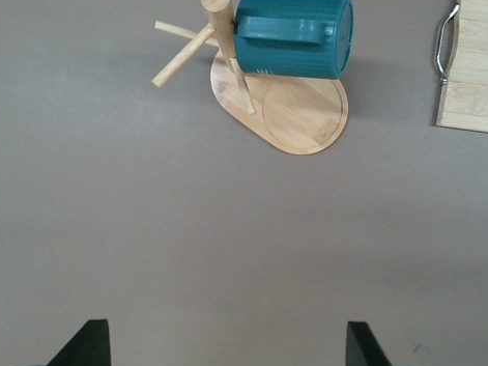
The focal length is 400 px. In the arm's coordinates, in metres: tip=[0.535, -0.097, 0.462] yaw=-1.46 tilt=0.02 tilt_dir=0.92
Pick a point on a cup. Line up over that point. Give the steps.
Cup: at (292, 33)
Going straight down, the gripper lands at: (250, 210)
Gap right in the picture ≈ 0.046 m
Gap up in the picture ≈ 0.183 m
Picture right, in the arm's axes = (cos(yaw), sin(yaw)) = (cos(-1.46), sin(-1.46)) = (0.111, -0.994)
Picture up, in the arm's axes = (-sin(yaw), cos(yaw)) = (0.994, 0.111)
Move = gap right · picture right + gap up · picture up = 0.046 · (0.111, -0.994) + 0.183 · (0.994, 0.111) = (0.187, -0.025) m
New position = tip + move = (0.535, -0.097) + (0.187, -0.025) = (0.722, -0.122) m
Distance to move = √(0.187² + (-0.025)²) = 0.189 m
Lined up already (within 0.02 m)? 0.189 ≥ 0.02, so no
